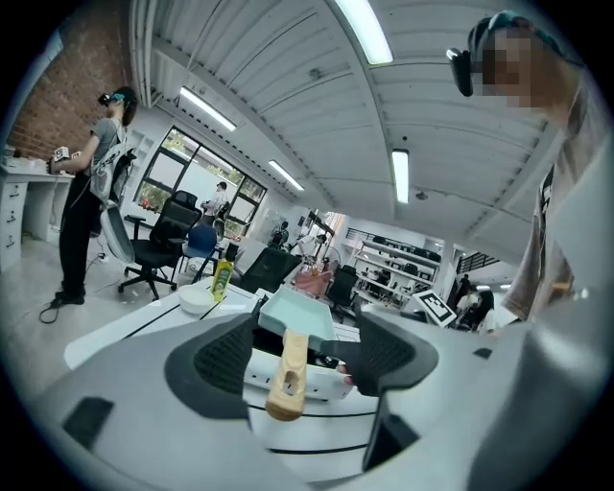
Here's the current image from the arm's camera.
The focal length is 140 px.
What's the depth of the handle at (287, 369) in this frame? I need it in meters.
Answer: 0.102 m
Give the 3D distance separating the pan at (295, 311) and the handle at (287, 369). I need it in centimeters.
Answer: 28.8 cm
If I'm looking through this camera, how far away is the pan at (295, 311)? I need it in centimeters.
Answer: 37.9 cm
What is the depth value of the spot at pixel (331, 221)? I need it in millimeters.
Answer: 4832 mm
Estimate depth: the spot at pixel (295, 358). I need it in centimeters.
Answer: 12.6 cm
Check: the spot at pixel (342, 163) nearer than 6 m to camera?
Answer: yes
